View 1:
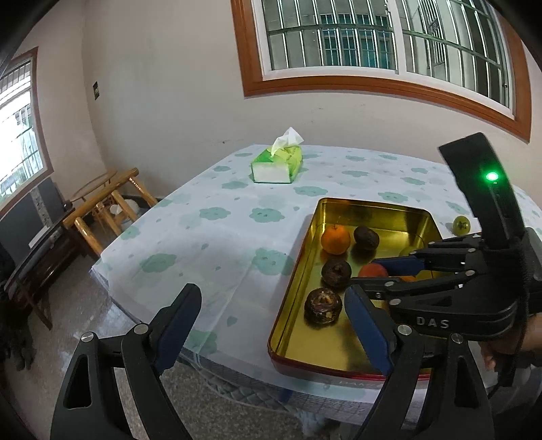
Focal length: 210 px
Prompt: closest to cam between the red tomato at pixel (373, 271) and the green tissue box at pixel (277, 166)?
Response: red tomato

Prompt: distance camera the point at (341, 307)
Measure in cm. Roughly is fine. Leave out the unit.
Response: 19

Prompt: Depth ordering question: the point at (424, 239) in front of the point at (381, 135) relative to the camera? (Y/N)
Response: Y.

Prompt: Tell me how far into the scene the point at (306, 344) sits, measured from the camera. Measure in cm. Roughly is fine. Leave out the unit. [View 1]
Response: 18

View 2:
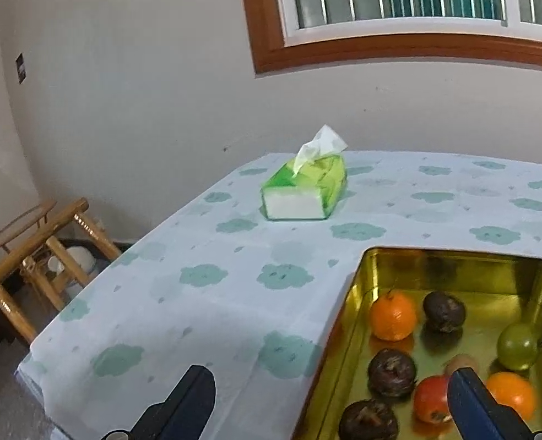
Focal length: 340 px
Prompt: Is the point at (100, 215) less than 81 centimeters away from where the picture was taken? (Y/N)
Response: N.

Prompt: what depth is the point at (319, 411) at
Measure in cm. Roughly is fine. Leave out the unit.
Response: 18

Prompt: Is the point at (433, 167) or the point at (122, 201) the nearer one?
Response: point at (433, 167)

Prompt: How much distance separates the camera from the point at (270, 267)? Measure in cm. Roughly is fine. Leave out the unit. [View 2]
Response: 39

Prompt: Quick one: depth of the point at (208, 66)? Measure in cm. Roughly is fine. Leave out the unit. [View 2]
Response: 108

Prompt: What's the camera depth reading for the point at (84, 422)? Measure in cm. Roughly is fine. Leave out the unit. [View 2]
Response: 23

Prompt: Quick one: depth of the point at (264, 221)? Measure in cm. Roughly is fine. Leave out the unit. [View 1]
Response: 36

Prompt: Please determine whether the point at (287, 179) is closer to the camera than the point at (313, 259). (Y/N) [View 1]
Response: N.

